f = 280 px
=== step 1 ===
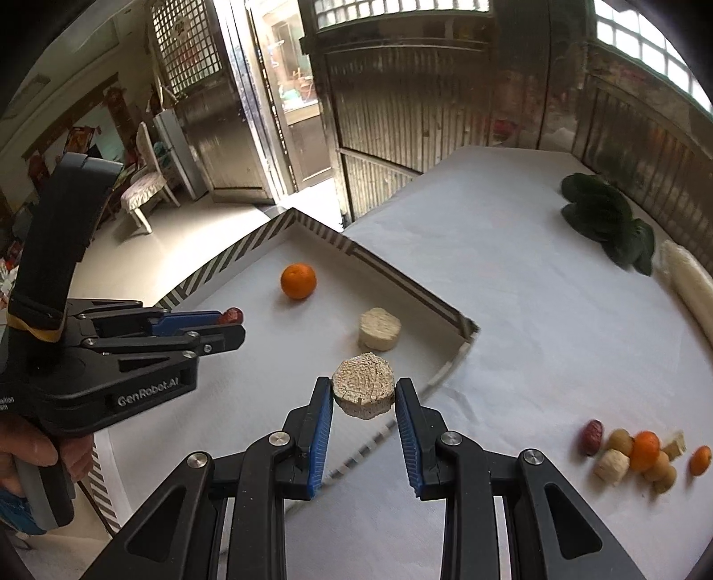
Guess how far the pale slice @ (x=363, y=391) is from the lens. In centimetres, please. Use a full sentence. The distance from the camera to the pale slice @ (x=363, y=391) is 11.1cm.
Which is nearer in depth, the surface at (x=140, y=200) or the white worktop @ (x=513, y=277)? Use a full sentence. Depth-wise, of the surface at (x=140, y=200) and the white worktop @ (x=513, y=277), the nearer is the white worktop @ (x=513, y=277).
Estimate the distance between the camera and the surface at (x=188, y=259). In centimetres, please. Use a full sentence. Looking through the camera, the surface at (x=188, y=259) is about 159.5cm away.
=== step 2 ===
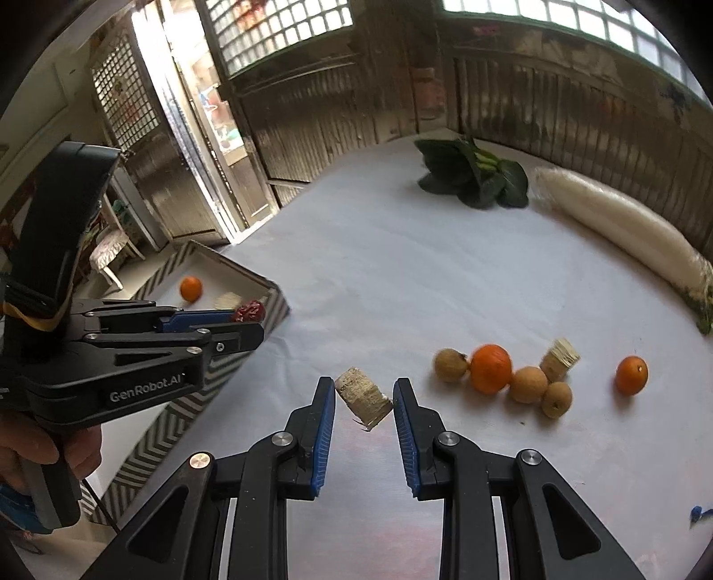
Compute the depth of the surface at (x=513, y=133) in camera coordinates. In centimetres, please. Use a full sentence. In camera coordinates, the surface at (x=513, y=133) has a depth of 38.7cm.
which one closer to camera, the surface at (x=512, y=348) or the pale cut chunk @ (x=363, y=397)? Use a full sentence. In the depth comparison of the surface at (x=512, y=348) and the pale cut chunk @ (x=363, y=397), the closer one is the pale cut chunk @ (x=363, y=397).
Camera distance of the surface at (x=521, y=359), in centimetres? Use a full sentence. The surface at (x=521, y=359) is at a depth of 18.8cm.
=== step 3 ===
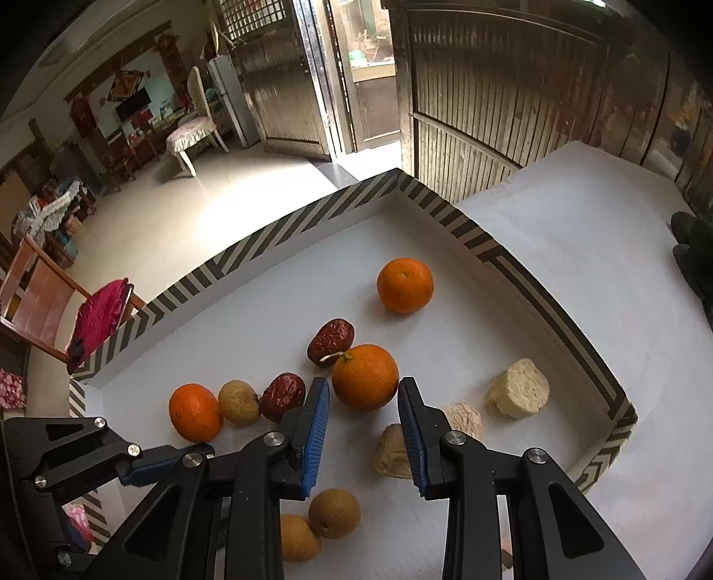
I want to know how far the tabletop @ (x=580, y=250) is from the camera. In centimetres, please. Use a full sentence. The tabletop @ (x=580, y=250) appears at a camera distance of 16.7cm.
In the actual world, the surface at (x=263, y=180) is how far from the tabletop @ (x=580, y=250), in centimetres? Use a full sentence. The surface at (x=263, y=180) and the tabletop @ (x=580, y=250) are 193.3cm apart.
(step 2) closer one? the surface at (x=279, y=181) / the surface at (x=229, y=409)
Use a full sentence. Of the surface at (x=279, y=181) and the surface at (x=229, y=409), the camera is closer to the surface at (x=229, y=409).
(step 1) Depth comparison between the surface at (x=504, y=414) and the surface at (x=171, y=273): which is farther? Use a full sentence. Between the surface at (x=504, y=414) and the surface at (x=171, y=273), the object deeper in the scene is the surface at (x=171, y=273).
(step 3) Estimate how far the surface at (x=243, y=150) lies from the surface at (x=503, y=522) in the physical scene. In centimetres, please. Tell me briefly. Straight-line distance, the surface at (x=503, y=522) to the surface at (x=243, y=150): 275.9cm.
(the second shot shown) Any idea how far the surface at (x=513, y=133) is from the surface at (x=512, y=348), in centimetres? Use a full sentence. The surface at (x=513, y=133) and the surface at (x=512, y=348) are 46.9cm apart.
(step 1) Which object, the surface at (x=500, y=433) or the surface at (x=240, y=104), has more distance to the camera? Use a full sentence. Between the surface at (x=240, y=104) and the surface at (x=500, y=433), the one that lies farther from the camera is the surface at (x=240, y=104).
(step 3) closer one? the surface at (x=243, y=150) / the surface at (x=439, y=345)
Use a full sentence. Between the surface at (x=243, y=150) and the surface at (x=439, y=345), the lens is nearest to the surface at (x=439, y=345).
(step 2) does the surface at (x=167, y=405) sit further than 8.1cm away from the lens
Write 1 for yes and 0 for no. 1
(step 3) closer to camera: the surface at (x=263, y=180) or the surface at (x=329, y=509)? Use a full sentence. From the camera's viewpoint, the closer of the surface at (x=263, y=180) and the surface at (x=329, y=509) is the surface at (x=329, y=509).
